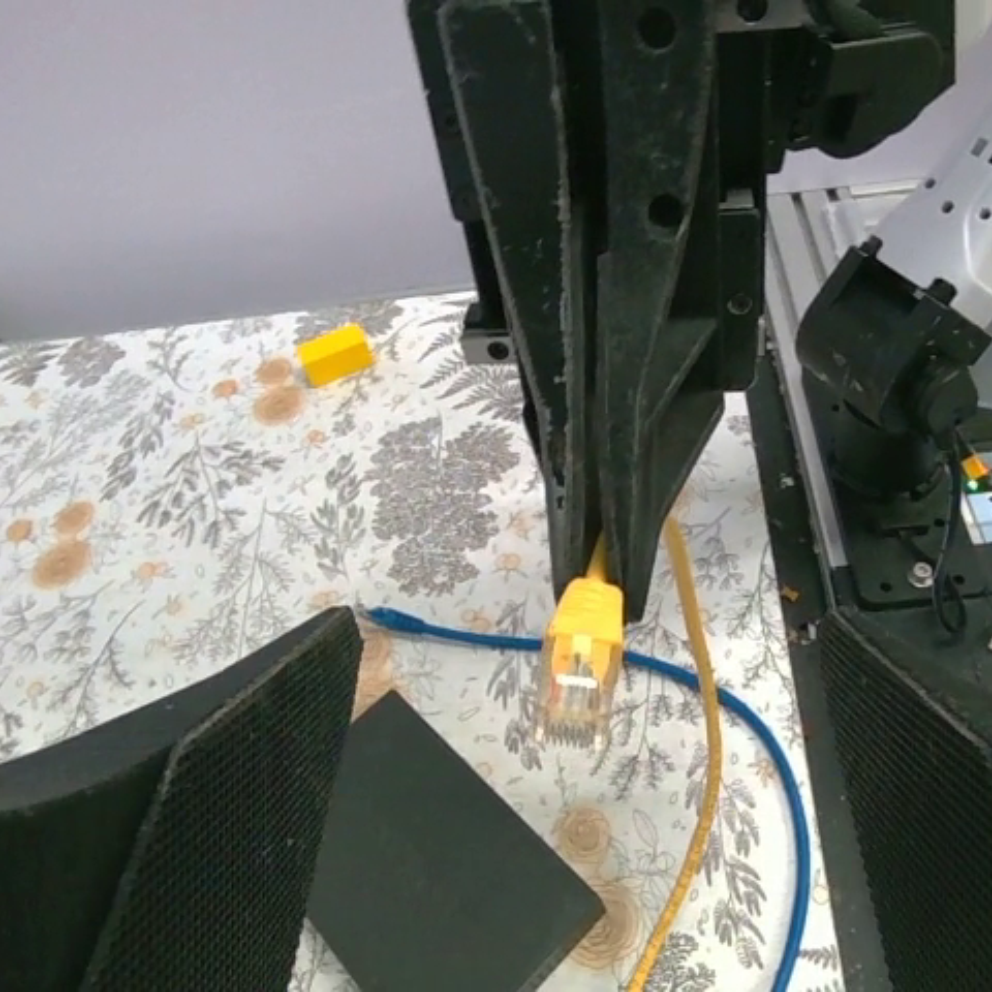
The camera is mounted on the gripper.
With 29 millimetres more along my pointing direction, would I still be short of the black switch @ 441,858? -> yep
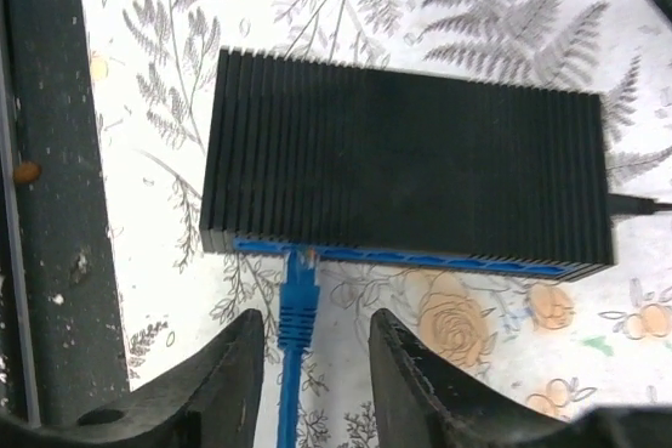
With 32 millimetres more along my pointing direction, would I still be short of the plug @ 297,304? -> nope
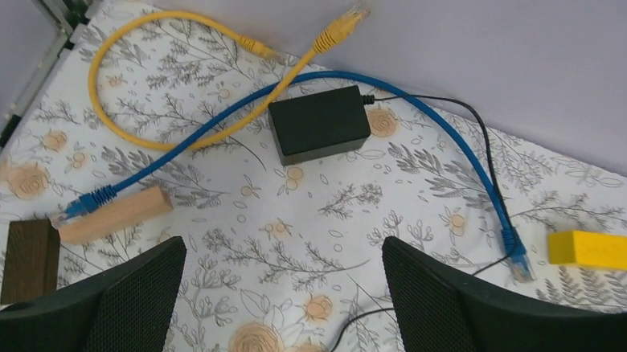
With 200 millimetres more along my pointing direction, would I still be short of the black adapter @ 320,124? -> nope
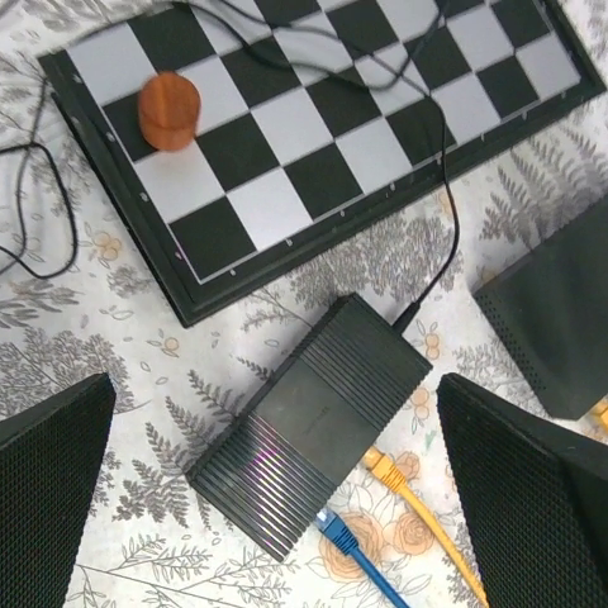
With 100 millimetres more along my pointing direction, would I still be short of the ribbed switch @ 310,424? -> nope
